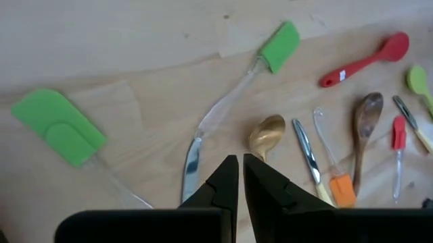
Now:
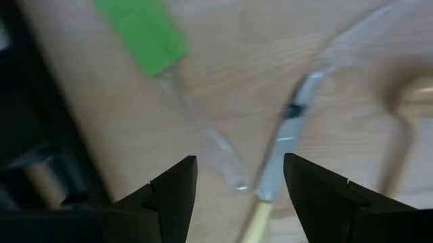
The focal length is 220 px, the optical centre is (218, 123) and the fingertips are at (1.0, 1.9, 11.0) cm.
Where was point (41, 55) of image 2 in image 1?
out of view
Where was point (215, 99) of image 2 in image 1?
[133, 170]
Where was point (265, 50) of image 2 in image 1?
[162, 131]
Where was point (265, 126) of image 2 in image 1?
[174, 181]
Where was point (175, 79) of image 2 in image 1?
[98, 161]
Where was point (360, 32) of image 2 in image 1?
[215, 111]
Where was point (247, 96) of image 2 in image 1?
[156, 163]
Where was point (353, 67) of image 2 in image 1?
[219, 130]
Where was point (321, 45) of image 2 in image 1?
[197, 120]
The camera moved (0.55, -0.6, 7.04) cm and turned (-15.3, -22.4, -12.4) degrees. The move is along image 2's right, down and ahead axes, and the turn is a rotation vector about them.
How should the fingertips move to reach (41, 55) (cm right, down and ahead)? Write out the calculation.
Match in image 1: out of view, so can't triangulate
Estimated depth ≈ 13.9 cm
Right of the camera ≈ -11.3 cm
Down from the camera ≈ -4.4 cm
Offset = (right, down, depth) - fingertips = (-11.3, -4.4, 13.9) - (1.0, 1.9, 11.0) = (-12.3, -6.3, 2.9) cm
Would the fingertips close on that exact spot? no
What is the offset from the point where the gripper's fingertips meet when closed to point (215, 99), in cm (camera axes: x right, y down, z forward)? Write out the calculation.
Match in image 1: (133, 170)
Lens distortion: small
Corrected for the turn = (133, 170) rotated by (15.3, 22.4, 12.4) degrees = (222, 100)
Disparity in x = 222 - 215 = 7 px, too small to triangulate
Estimated depth ≈ 15.4 cm
Right of the camera = (x - centre x) * depth / focal length = (215 - 218) * 15.4 / 220 = -0.2 cm
Down from the camera = (y - centre y) * depth / focal length = (99 - 123) * 15.4 / 220 = -1.7 cm
Offset = (right, down, depth) - fingertips = (-0.2, -1.7, 15.4) - (1.0, 1.9, 11.0) = (-1.2, -3.6, 4.4) cm
Would the fingertips close on that exact spot? no
